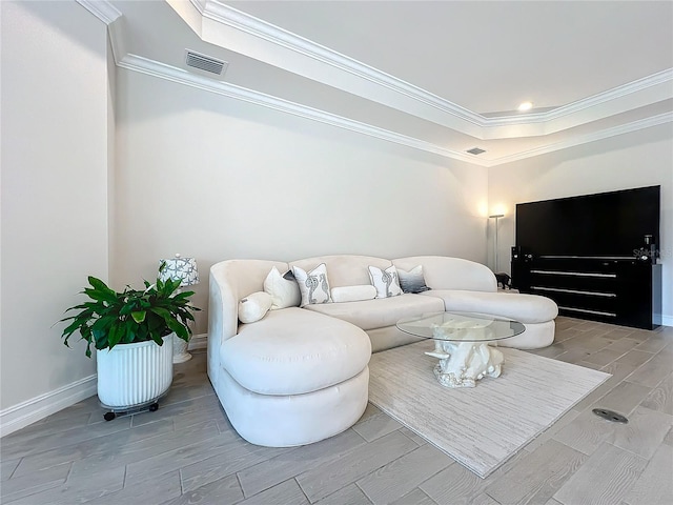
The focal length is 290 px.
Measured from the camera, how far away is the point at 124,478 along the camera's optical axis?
127 cm

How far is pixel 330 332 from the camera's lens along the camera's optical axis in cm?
174

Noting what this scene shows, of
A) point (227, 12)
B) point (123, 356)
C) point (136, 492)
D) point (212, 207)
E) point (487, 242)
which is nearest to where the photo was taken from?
point (136, 492)

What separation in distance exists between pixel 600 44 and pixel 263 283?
151 inches

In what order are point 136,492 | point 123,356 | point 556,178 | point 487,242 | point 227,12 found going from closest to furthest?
point 136,492, point 123,356, point 227,12, point 556,178, point 487,242

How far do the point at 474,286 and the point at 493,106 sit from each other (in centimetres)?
244

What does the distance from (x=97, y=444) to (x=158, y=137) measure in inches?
94.9

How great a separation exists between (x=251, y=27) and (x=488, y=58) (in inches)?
89.4

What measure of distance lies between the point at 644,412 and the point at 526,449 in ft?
3.19

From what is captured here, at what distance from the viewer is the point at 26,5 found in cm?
166

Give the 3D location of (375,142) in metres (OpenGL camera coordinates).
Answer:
(0.56, 1.57, -4.18)

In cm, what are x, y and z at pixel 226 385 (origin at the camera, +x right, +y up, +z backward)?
(-64, -78, -170)

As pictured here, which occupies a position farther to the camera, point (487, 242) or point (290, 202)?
point (487, 242)

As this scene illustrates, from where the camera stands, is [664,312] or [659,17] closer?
[659,17]

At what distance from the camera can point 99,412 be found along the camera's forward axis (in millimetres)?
1786

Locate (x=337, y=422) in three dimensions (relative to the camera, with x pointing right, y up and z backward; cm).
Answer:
(0, -91, -156)

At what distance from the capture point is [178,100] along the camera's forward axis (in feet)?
9.14

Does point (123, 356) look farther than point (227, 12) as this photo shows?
No

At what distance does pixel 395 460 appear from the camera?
1395 millimetres

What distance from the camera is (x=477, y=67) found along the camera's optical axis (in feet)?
10.00

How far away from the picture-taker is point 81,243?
1.92 metres

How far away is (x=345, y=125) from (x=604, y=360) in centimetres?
370

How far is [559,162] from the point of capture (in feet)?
15.3
